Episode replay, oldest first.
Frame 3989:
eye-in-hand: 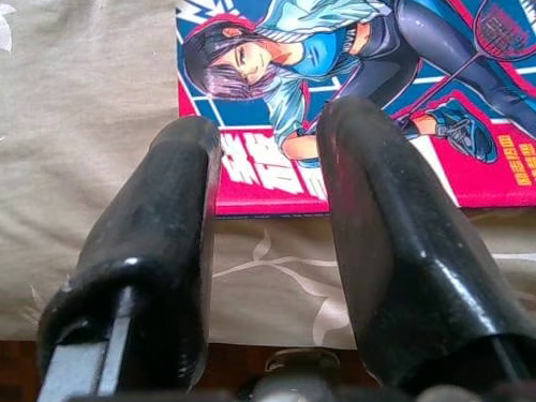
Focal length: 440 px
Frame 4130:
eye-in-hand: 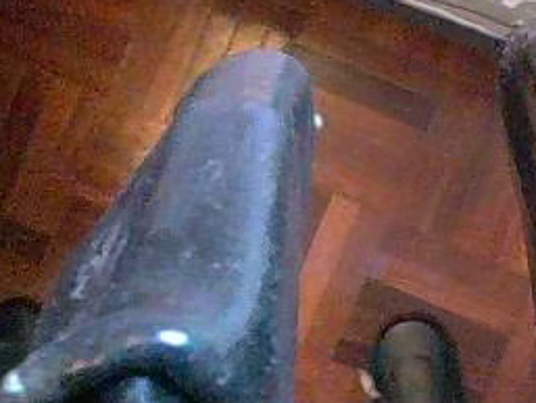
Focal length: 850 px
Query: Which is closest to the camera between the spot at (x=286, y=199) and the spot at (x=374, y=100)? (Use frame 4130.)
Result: spot at (x=286, y=199)
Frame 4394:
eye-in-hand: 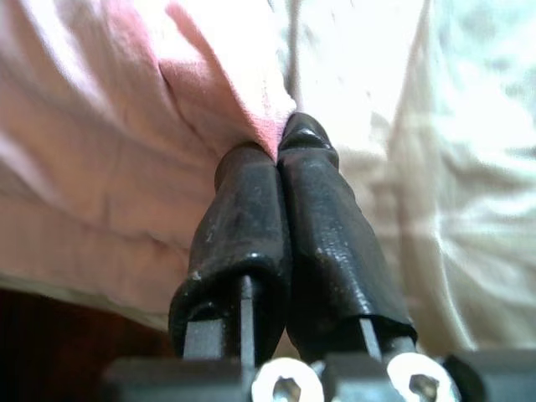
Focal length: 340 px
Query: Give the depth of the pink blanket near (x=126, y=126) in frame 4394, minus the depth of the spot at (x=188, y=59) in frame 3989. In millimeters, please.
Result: -168
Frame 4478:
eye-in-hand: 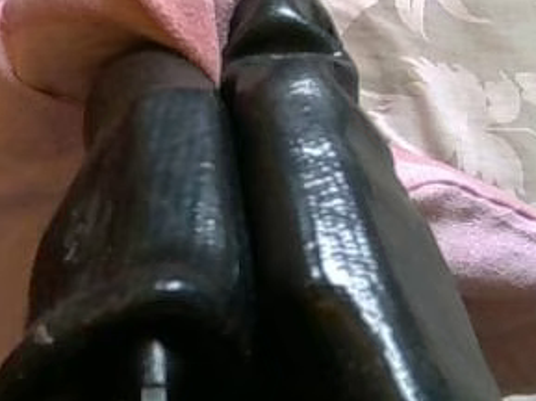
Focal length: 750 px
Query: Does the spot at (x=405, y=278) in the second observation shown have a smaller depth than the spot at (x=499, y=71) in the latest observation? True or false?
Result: False
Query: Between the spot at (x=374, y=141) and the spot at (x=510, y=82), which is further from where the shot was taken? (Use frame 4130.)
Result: spot at (x=374, y=141)
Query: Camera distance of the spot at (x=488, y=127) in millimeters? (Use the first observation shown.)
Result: 234
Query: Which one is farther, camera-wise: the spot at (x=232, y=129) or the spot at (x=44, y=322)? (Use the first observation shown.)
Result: spot at (x=232, y=129)
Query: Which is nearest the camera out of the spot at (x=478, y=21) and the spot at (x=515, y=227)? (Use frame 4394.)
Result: spot at (x=515, y=227)
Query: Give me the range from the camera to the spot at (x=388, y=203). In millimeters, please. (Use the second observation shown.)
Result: 691
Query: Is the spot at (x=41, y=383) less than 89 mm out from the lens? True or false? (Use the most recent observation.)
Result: True
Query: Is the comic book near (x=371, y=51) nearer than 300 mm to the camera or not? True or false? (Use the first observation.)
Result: True
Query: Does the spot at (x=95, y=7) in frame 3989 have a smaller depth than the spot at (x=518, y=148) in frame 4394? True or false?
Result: False
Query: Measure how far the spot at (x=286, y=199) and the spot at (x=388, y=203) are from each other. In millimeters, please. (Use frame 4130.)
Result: 630
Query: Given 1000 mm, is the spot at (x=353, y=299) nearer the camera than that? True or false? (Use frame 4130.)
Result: True
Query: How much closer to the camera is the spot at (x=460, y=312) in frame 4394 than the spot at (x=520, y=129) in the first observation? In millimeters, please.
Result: 88
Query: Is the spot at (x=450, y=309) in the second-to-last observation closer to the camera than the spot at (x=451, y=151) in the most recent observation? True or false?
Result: True
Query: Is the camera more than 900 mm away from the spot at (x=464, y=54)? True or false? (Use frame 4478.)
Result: False
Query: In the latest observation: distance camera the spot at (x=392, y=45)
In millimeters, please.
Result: 483
